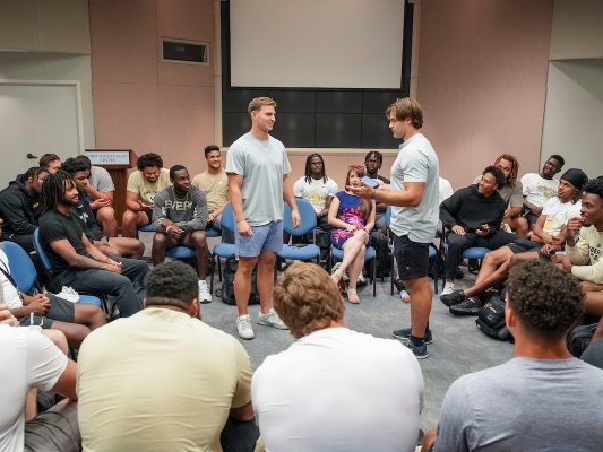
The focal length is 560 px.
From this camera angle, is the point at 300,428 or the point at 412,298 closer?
the point at 300,428

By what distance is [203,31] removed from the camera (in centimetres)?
804

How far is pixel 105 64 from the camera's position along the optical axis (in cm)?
767

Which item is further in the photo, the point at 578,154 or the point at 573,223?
the point at 578,154

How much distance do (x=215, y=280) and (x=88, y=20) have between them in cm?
434

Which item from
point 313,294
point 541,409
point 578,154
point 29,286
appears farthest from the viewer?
point 578,154

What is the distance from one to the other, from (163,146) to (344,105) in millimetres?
2678

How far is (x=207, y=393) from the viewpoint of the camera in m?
1.59

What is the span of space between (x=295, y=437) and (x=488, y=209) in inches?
163

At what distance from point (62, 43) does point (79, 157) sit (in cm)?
270

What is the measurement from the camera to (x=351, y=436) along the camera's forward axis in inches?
58.1

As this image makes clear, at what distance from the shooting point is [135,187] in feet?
18.5

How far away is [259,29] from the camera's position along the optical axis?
7.99m

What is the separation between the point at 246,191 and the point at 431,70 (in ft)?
16.8

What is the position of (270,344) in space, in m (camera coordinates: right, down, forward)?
(-0.21, 0.81, 3.86)

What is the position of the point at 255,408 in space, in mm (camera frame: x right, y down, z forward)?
(-133, 525, 1616)

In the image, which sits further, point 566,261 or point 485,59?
point 485,59

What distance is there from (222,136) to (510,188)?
4244 mm

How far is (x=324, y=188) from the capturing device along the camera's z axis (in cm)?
598

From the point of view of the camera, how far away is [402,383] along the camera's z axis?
1550mm

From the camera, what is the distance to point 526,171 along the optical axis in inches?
284

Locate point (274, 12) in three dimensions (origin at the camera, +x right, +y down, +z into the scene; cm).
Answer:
(-38, -302, 796)

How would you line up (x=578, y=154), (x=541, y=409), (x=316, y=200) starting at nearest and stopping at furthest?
(x=541, y=409) < (x=316, y=200) < (x=578, y=154)
